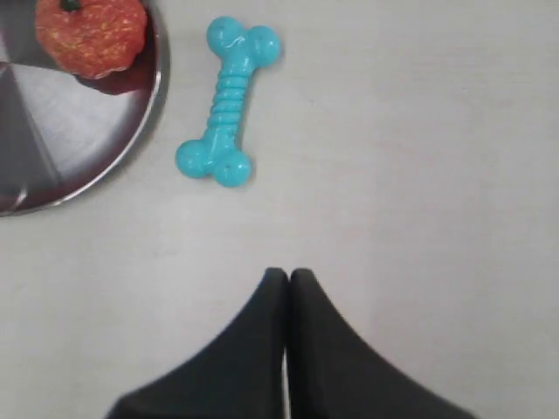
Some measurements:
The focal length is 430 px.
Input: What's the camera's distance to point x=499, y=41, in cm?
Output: Roughly 36.5 cm from the viewpoint.
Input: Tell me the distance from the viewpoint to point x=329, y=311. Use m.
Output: About 0.093 m from the camera.
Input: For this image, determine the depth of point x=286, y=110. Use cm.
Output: It's about 36.1 cm away.
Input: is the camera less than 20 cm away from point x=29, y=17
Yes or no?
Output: No
